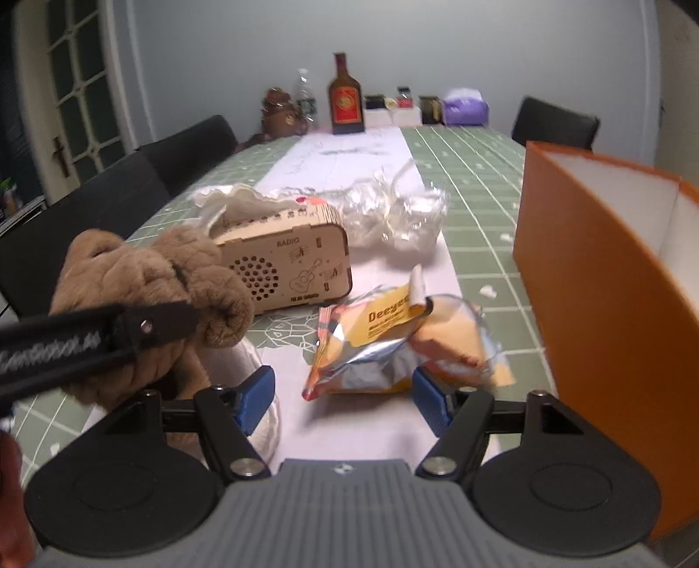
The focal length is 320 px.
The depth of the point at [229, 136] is 0.918 metres.
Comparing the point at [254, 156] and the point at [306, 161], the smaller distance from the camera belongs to the point at [306, 161].
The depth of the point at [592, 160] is 0.226 metres.
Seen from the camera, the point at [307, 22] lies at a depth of 0.795 metres.
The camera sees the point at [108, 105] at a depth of 1.050 metres.
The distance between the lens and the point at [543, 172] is 0.208 metres.
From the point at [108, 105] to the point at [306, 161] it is 1.267 metres.
